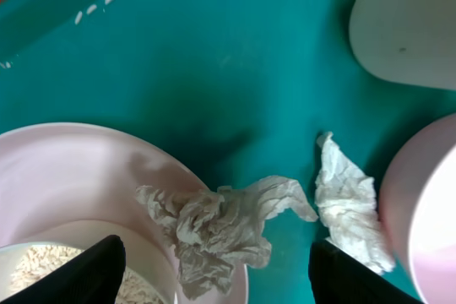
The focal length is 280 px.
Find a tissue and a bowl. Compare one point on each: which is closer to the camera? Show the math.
Tissue: at (210, 220), depth ≈ 12.7 cm
Bowl: at (433, 207), depth ≈ 15.8 cm
Compare the depths: 12.7 < 15.8
Closer to the camera: tissue
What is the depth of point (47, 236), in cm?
14.9
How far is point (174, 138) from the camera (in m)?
0.159
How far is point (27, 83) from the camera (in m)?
0.154
